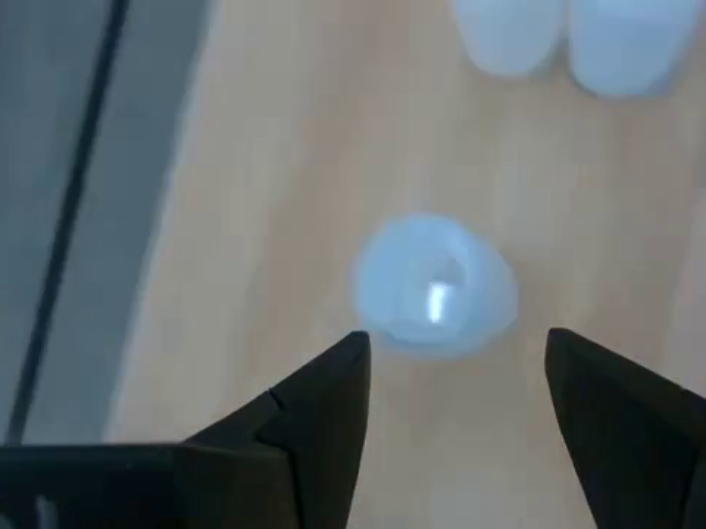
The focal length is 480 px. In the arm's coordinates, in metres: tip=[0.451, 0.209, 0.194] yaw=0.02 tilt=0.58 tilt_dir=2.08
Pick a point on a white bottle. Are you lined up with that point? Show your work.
White bottle: pixel (622, 71)
Where the gripper would land: (488, 350)
Error right in the image ≈ 0.045 m
Error up in the image ≈ 0.083 m
Image right, in the arm's axes = (cos(yaw), sin(yaw)) = (cos(0.02), sin(0.02)) = (1.000, 0.020)
Image up, in the arm's axes = (-sin(yaw), cos(yaw)) = (-0.020, 1.000)
Move = error right × image right + error up × image up = 0.045 × (1.000, 0.020) + 0.083 × (-0.020, 1.000) = (0.043, 0.084) m
Target = tip + move = (0.451, 0.209) + (0.043, 0.084) = (0.494, 0.293) m
Length of the move = √(0.043² + 0.084²) = 0.094 m
Lined up (within 0.02 m)? 0.094 ≥ 0.02, so no
